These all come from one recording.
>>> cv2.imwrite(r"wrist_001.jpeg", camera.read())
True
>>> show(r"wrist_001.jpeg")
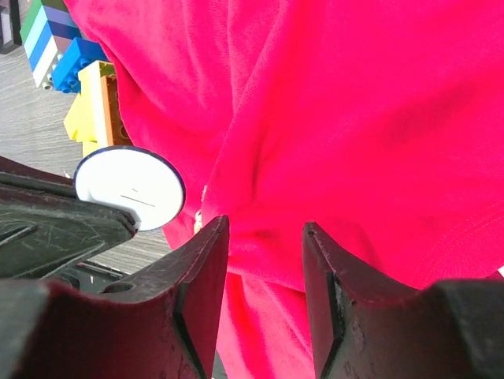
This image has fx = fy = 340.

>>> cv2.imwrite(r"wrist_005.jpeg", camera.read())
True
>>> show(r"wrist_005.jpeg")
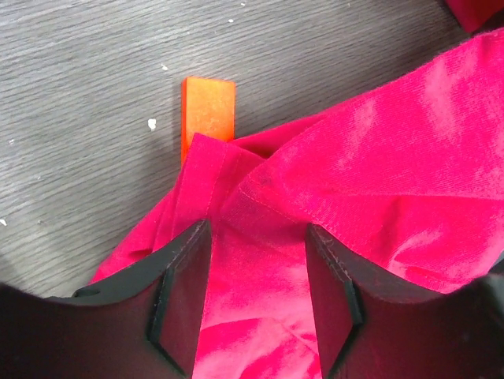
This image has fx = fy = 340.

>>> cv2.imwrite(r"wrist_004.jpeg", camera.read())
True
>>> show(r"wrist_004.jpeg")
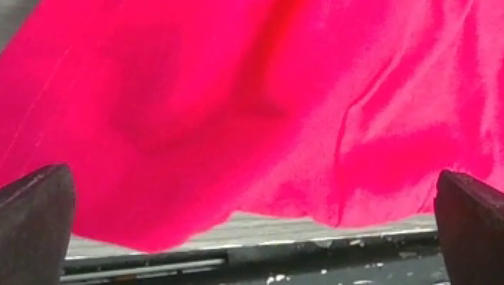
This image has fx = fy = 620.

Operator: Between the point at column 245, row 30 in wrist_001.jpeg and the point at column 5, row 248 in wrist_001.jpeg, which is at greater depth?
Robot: the point at column 245, row 30 in wrist_001.jpeg
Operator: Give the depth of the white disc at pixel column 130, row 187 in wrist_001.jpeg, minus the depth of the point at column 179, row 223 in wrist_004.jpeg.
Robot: -59mm
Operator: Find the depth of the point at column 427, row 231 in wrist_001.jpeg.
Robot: approximately 171mm
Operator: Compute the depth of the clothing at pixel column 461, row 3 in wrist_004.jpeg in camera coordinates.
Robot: approximately 271mm
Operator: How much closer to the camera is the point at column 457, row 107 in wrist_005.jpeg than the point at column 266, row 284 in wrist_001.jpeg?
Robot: 75mm
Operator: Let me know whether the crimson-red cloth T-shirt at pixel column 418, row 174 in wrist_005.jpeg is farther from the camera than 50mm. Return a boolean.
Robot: true
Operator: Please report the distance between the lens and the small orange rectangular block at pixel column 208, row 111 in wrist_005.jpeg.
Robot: approximately 172mm
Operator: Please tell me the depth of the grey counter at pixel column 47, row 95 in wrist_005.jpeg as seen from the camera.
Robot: approximately 158mm
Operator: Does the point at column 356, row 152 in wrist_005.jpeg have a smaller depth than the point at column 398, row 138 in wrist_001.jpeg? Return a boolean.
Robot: true
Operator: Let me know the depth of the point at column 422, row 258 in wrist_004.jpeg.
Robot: approximately 322mm
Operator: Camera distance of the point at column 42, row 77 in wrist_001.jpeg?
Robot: approximately 380mm
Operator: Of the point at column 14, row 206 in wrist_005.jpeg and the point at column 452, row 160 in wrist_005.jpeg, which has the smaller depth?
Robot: the point at column 452, row 160 in wrist_005.jpeg
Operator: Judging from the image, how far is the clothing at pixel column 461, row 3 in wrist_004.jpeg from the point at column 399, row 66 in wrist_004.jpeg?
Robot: approximately 40mm
